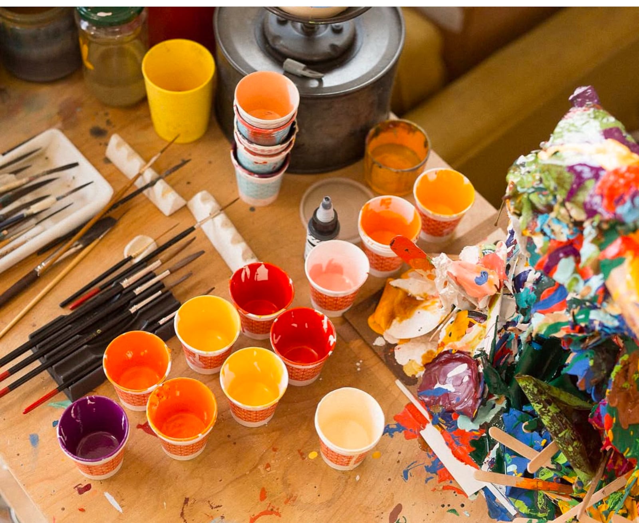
- Which has the larger depth value, the metal canister at (x=323, y=96) or the wooden craft stick at (x=522, y=482)?
= metal canister
- Would a ruler show the yellow plastic cup at (x=179, y=89) as wider than 100 mm? True or false?
= False.
- How far is the yellow plastic cup at (x=179, y=89) from me, looking through this camera in millimetres? A rough figure will do. Number only.
= 1172
- In the real world which is larger: the metal lid at (x=336, y=71) or the paintbrush at (x=155, y=252)?
= paintbrush
- Camera-to-metal lid at (x=336, y=71) range in millimetres? A rough figure will do. Number only.
= 1102
- Need depth of the thin paintbrush at (x=105, y=208) from the camera. [millimetres] A rough figure will do. Number only.
= 1097
